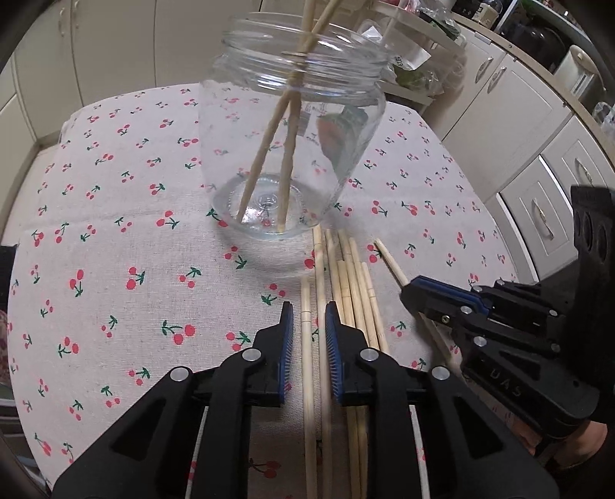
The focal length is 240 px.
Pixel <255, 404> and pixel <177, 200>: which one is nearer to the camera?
pixel <255, 404>
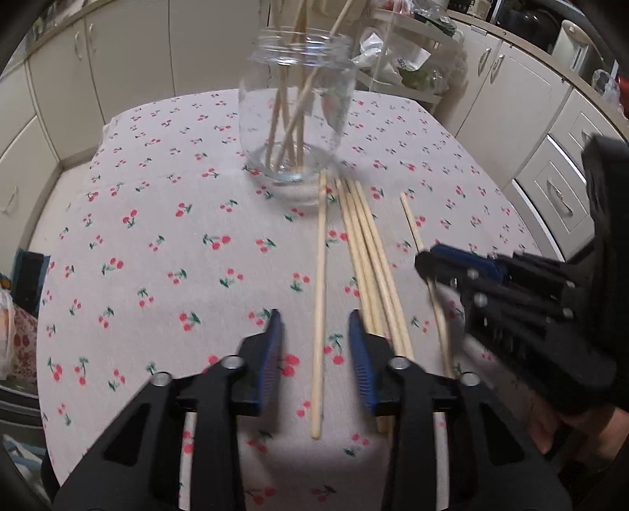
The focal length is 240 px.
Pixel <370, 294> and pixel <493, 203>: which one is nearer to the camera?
pixel <370, 294>
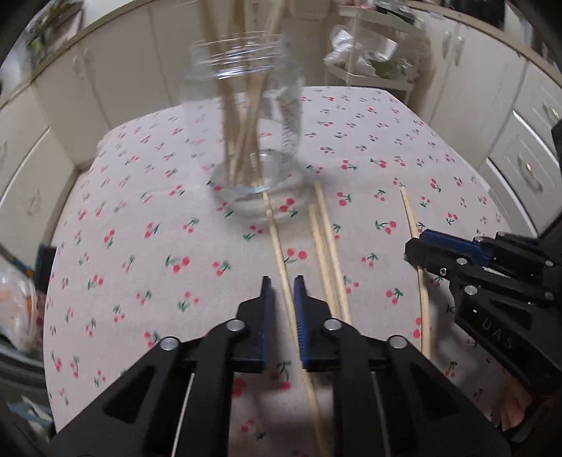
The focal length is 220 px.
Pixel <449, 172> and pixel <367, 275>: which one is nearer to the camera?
pixel <367, 275>
